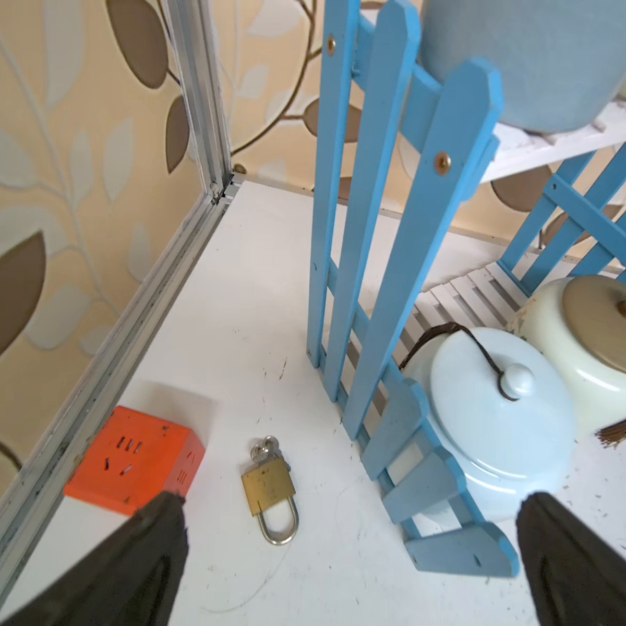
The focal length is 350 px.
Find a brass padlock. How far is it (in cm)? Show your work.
Location: (267, 481)
Edges: (247, 497), (293, 485)
Apparent size = sqrt((293 - 247)^2 + (497 - 485)^2) = 48 px
Actual size: about 3.7 cm
Distance = focal length * actual size / apparent size = 350 * 3.7 / 48 = 27.0 cm
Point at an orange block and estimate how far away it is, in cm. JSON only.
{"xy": [142, 459], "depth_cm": 23.9}
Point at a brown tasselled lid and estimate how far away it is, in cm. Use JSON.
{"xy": [615, 340], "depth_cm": 28.4}
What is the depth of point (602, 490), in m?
0.339
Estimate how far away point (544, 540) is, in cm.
8.6
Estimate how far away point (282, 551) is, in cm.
27.3
